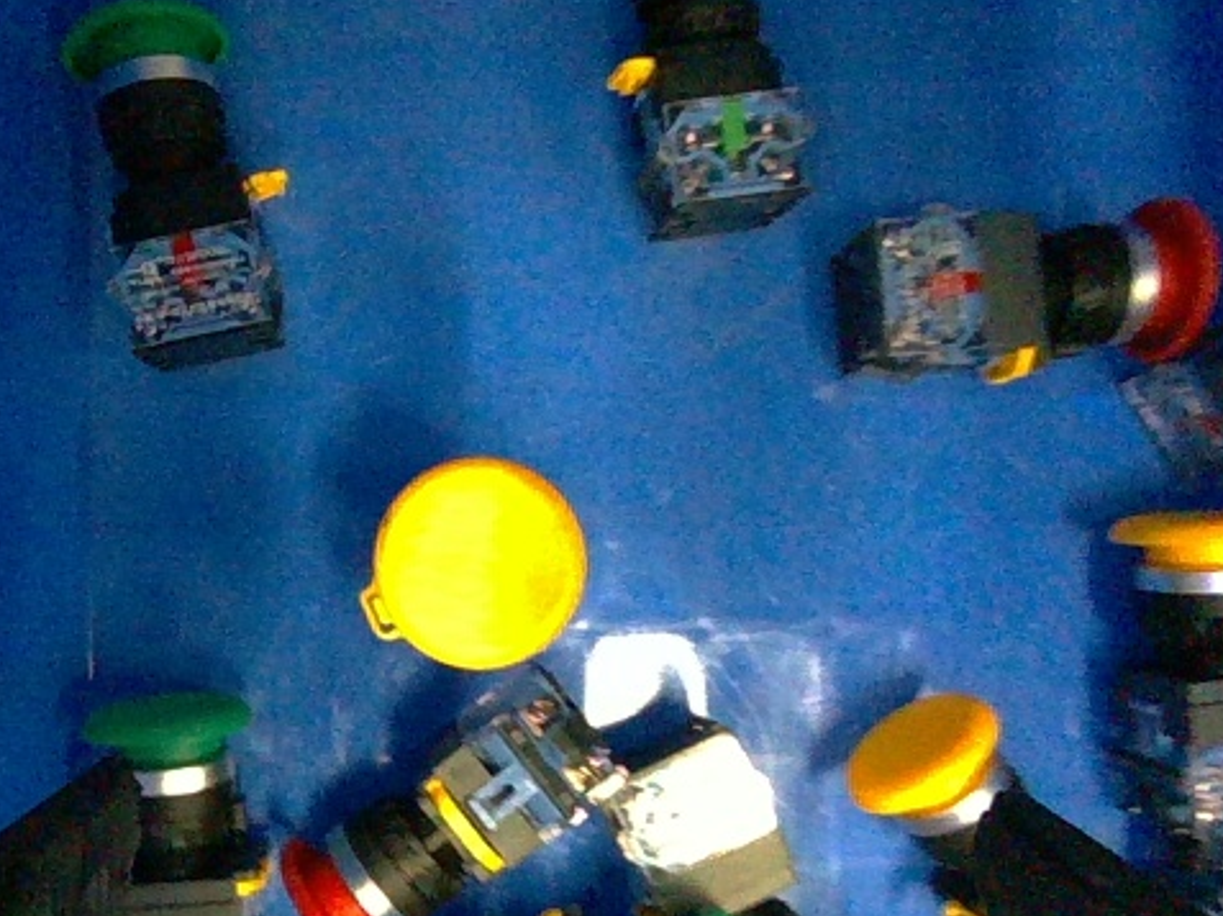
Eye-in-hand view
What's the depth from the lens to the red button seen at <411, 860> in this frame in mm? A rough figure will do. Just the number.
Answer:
221
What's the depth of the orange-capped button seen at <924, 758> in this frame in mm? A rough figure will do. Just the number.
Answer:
229
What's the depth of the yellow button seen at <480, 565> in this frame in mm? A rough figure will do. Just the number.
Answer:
181
